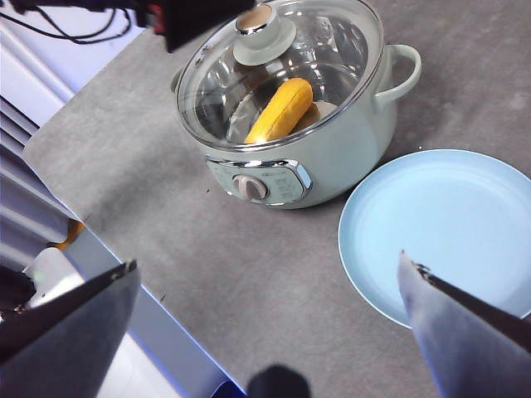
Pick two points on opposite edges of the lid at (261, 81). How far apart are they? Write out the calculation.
Real span ≈ 23.8 cm
Edge pixels: (184, 125), (377, 17)
Span in the image = √((377 - 184)² + (125 - 17)²) = 221 px
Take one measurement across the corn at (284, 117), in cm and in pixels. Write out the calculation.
Real span ≈ 4.2 cm
Edge pixels: (267, 106), (295, 125)
Span in the image = √((295 - 267)² + (125 - 106)²) = 34 px
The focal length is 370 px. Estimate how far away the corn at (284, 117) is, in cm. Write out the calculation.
Depth = focal length × real span / span in the image = 370 × 4.2 / 34 = 45.7 cm
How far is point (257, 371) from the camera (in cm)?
38.4
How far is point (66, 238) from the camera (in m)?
1.616
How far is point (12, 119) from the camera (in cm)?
129.7
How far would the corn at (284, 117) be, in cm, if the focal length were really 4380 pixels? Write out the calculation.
Depth = focal length × real span / span in the image = 4380 × 4.2 / 34 = 541.1 cm
